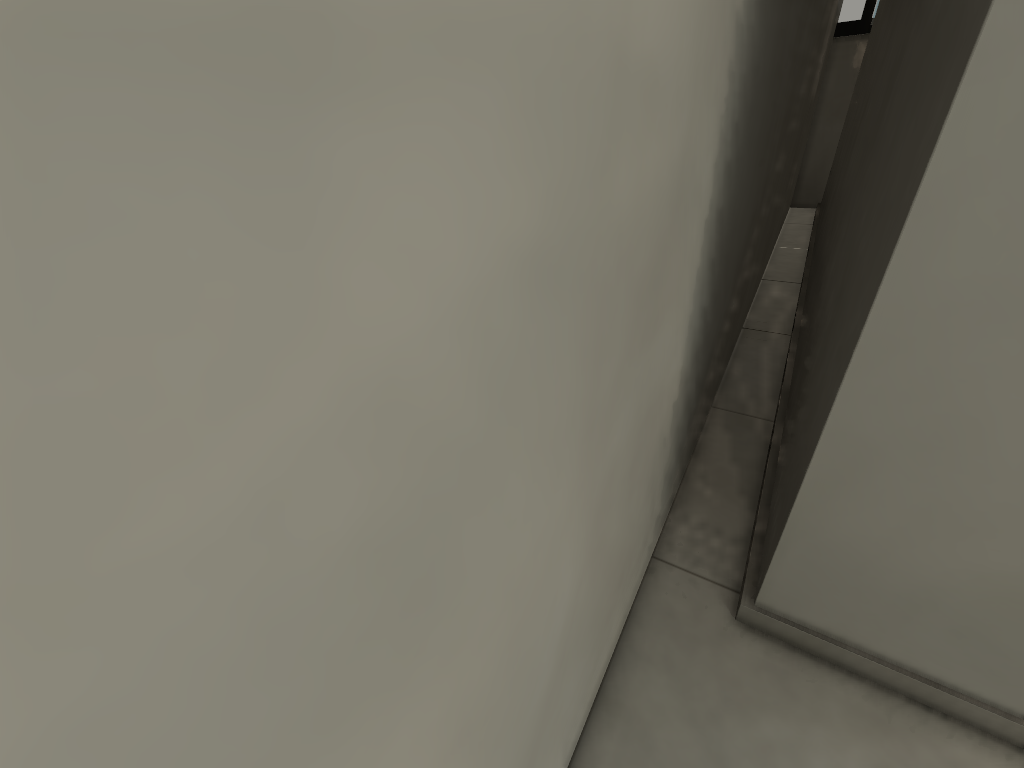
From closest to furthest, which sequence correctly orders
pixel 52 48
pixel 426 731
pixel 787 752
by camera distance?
1. pixel 52 48
2. pixel 426 731
3. pixel 787 752

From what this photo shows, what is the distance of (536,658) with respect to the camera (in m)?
0.374

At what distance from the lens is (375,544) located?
16.2 centimetres

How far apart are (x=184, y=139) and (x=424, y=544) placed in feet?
0.519

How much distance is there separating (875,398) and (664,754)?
0.580m

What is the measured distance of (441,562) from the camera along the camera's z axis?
205 millimetres

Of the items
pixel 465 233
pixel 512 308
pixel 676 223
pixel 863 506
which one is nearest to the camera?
pixel 465 233

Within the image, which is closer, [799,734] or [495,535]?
[495,535]

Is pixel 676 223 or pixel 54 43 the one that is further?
pixel 676 223

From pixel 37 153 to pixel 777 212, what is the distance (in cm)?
244.2

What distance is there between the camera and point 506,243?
0.189m

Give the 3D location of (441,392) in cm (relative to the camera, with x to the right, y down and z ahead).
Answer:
(-2.8, 0.3, 17.4)

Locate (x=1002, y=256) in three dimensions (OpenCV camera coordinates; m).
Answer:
(0.447, -0.116, 0.400)

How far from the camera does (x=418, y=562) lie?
0.618ft

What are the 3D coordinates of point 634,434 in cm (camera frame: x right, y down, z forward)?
(13.9, 5.8, 50.0)

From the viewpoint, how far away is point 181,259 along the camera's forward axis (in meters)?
0.090

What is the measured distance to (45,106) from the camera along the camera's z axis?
69 mm

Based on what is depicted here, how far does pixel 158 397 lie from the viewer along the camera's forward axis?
3.62 inches

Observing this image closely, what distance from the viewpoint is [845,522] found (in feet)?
1.988

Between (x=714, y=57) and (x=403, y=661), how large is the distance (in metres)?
0.538

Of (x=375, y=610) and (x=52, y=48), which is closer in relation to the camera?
(x=52, y=48)

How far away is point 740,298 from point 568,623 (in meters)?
1.215

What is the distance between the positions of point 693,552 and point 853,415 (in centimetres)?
50.3
